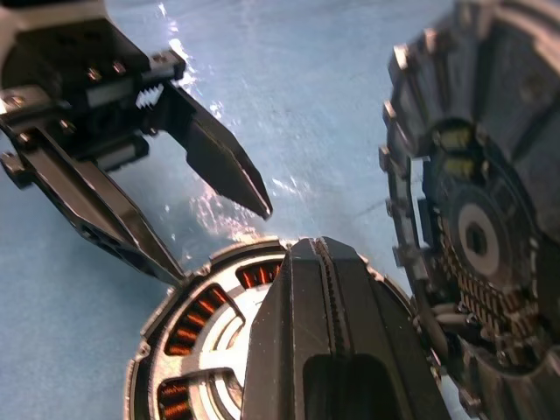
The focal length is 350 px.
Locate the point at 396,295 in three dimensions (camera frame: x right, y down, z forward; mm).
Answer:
(38, 27, 109)

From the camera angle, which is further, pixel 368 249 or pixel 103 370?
pixel 368 249

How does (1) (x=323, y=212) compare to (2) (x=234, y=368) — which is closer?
(2) (x=234, y=368)

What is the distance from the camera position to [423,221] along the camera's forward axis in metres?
0.10

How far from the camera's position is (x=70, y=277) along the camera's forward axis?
0.17m

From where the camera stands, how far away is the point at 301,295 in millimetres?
69

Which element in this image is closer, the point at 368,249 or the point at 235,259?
the point at 235,259

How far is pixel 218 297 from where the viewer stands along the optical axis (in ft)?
0.40

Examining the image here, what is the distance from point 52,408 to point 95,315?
0.04 m

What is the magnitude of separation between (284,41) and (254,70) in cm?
7.2

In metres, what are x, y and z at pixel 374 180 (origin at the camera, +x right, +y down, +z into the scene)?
(0.058, -0.018, 0.206)

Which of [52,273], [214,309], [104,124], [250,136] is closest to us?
[214,309]

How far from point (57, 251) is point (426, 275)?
0.584 ft

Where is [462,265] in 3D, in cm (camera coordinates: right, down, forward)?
(4.1, 1.2, 7.6)

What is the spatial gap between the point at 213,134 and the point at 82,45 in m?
0.06

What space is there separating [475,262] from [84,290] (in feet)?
0.54

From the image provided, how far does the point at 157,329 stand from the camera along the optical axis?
0.11 meters

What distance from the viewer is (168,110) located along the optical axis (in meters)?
0.16

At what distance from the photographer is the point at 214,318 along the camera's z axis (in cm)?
11.7

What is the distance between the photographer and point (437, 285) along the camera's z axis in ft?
0.28

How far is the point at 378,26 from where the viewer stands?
1.226 feet

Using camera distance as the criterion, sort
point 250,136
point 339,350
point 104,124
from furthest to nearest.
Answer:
point 250,136
point 104,124
point 339,350

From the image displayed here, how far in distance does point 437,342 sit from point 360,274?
0.090ft
